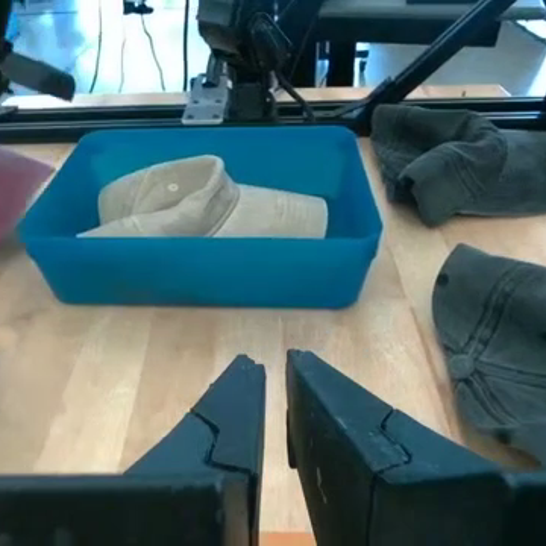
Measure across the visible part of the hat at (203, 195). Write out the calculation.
Physical size ~ 18.1 cm
Endpoints: (99, 195), (313, 196)
Apparent size = sqrt((313 - 99)**2 + (196 - 195)**2) = 214 px
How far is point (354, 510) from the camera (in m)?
0.065
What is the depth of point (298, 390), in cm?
9.0
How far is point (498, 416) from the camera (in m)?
0.270
